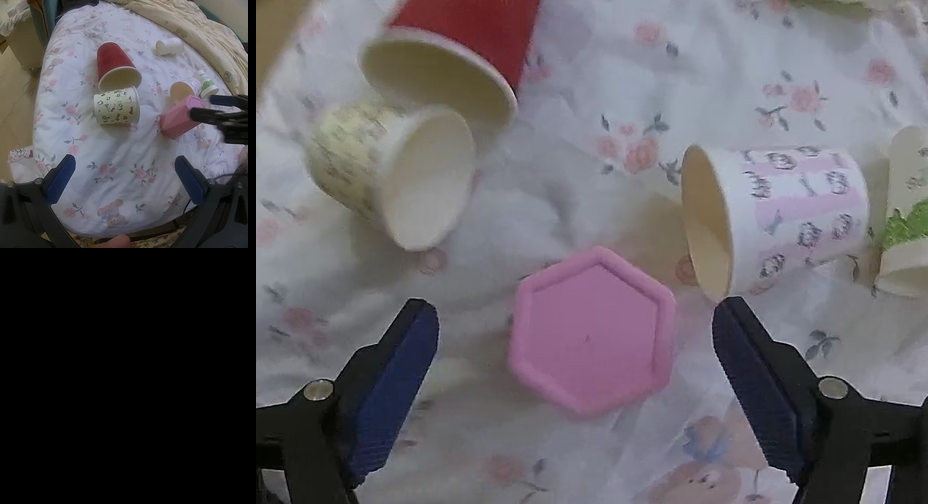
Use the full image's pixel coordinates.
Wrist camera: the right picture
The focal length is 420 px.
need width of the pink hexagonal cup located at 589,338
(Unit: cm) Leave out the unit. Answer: 4.8
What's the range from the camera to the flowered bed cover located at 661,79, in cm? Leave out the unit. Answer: 23.1
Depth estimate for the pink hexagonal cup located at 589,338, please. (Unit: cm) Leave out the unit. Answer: 11.6
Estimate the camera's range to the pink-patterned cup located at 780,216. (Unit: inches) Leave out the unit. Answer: 5.6
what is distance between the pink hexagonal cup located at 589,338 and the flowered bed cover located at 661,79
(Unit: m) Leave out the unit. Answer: 0.163
